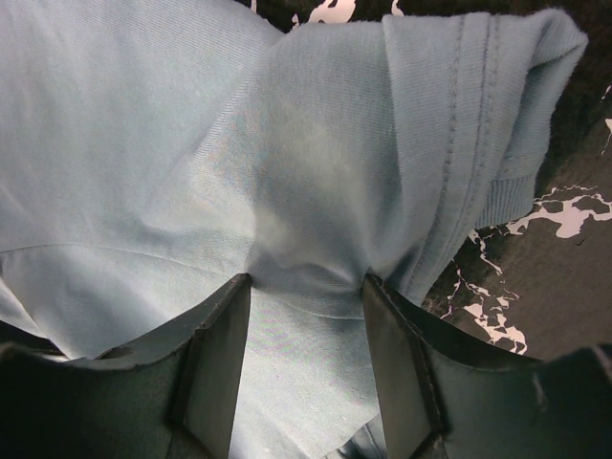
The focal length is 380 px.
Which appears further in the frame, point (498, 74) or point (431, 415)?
point (498, 74)

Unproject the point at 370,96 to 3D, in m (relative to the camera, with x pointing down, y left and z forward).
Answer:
(-0.039, -0.017, 0.105)

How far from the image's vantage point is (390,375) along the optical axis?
10.3 centimetres

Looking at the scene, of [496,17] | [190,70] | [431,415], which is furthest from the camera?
[190,70]

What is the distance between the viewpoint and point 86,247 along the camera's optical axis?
18.8 centimetres

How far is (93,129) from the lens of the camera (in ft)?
0.513

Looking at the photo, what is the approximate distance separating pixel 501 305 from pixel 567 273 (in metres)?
0.025

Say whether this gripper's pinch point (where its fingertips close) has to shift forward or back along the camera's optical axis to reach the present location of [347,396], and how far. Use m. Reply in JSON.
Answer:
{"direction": "forward", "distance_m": 0.021}

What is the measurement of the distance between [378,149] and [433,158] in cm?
1.6

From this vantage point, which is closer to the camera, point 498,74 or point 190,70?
point 498,74

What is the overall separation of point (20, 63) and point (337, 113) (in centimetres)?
13.6

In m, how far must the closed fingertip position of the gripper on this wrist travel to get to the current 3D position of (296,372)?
0.051

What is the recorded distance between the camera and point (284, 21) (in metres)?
0.119

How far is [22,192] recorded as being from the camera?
184 millimetres

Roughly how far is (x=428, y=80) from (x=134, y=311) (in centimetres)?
17.8

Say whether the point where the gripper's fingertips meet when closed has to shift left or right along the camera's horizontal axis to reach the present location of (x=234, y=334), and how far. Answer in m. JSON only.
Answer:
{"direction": "left", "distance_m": 0.022}

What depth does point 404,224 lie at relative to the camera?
0.116m

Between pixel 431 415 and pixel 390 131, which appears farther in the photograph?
pixel 390 131

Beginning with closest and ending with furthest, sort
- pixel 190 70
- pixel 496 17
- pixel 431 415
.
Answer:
pixel 431 415 < pixel 496 17 < pixel 190 70

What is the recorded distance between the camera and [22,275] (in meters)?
0.199

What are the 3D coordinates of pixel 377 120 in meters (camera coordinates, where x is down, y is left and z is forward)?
(-0.032, -0.019, 0.107)

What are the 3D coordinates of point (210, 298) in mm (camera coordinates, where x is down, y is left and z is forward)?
(20, 31, 116)

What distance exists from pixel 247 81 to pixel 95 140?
8.5cm

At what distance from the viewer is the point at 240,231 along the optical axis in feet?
0.485

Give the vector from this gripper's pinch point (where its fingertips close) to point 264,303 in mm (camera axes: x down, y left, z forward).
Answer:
(10, 17, 10)

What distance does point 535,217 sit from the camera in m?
0.121

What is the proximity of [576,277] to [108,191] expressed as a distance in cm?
18.9
